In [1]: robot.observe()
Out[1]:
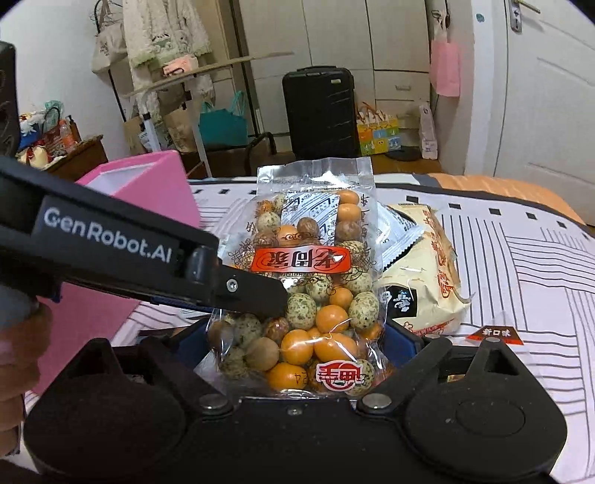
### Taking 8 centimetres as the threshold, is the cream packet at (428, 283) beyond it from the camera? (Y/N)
Y.

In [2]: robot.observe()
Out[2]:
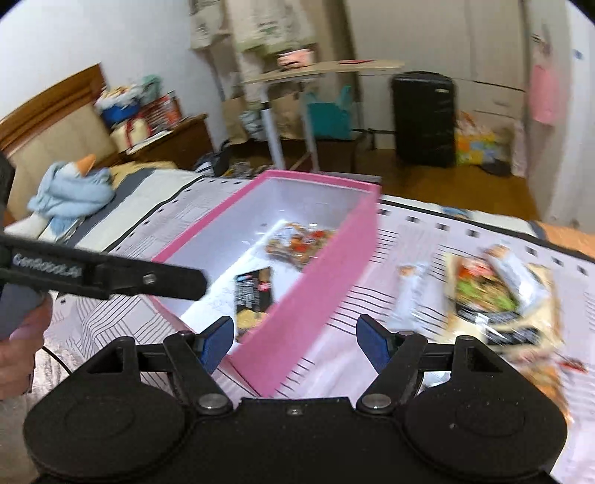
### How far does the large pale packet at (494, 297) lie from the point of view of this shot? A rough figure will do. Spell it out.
Twenty-six centimetres.

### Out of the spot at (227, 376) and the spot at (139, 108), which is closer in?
The spot at (227, 376).

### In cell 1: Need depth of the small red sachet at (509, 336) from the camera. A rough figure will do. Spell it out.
Fourteen centimetres.

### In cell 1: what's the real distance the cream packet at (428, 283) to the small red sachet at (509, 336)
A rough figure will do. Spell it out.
Seven centimetres.

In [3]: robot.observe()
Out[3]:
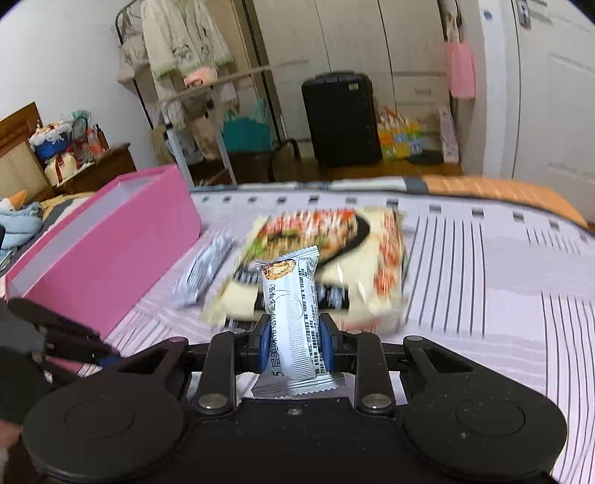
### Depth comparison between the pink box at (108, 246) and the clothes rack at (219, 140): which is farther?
The clothes rack.

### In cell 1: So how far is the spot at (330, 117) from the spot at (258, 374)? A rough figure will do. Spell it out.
One hundred forty-six centimetres.

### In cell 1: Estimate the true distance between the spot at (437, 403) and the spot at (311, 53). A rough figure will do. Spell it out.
One hundred seventy centimetres.

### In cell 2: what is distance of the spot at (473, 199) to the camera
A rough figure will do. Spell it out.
One hundred fifteen centimetres.

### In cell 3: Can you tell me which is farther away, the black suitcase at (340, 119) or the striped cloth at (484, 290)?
The black suitcase.

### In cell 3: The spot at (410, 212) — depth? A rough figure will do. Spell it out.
Thirty-one centimetres.

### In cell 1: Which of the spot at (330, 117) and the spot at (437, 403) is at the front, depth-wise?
The spot at (437, 403).

